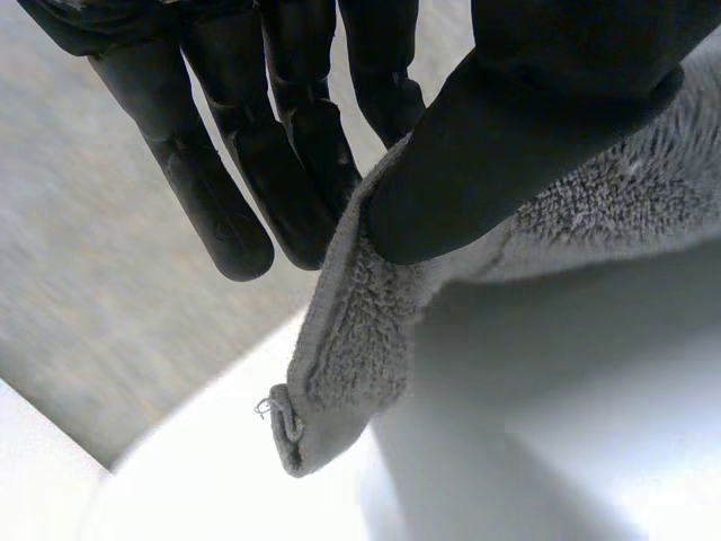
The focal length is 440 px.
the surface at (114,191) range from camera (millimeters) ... 549
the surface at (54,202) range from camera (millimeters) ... 534
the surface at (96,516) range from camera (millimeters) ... 484
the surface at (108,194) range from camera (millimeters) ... 549
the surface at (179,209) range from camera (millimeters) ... 574
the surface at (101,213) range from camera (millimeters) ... 550
